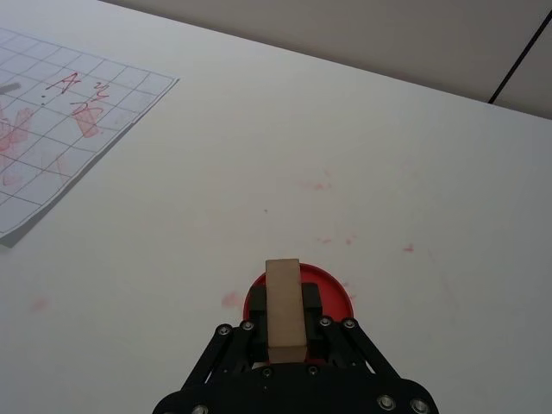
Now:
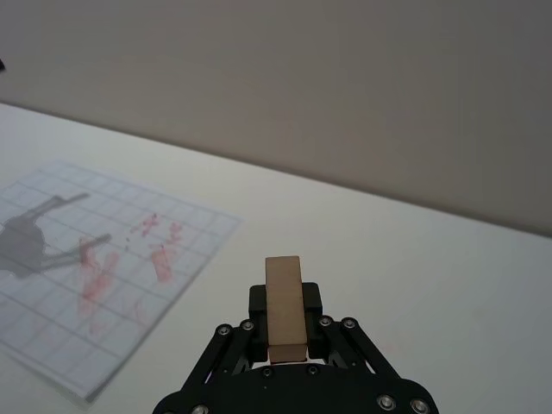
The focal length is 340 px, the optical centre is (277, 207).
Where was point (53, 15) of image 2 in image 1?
out of view
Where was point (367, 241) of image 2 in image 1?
[312, 101]
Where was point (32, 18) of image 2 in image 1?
out of view
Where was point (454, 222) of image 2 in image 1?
[401, 85]
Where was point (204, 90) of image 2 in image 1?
out of view
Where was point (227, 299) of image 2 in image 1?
[160, 152]
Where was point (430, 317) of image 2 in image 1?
[370, 167]
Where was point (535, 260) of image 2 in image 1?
[472, 120]
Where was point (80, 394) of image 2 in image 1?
out of view
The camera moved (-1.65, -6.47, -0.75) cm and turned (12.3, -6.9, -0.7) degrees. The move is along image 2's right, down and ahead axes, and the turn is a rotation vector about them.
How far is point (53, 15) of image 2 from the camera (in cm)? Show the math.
Match in image 1: out of view, so can't triangulate
Estimated depth ≈ 39.8 cm
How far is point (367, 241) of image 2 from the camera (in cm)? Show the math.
Match in image 1: (312, 101)
Lens distortion: small
Corrected for the turn = (312, 101) rotated by (-12.3, 6.9, 0.7) degrees = (353, 177)
Disparity in y = 177 - 241 = -64 px
Pixels from centre = 177 - 207 = -30 px
Depth = (focal length · move down - pixels from centre · move ahead) / disparity = (340 · (-6.47) - (-30) · (-0.75)) / (-64) = (-2199.8 - 22.5) / (-64) = -2222.3 / (-64) = 34.7 cm
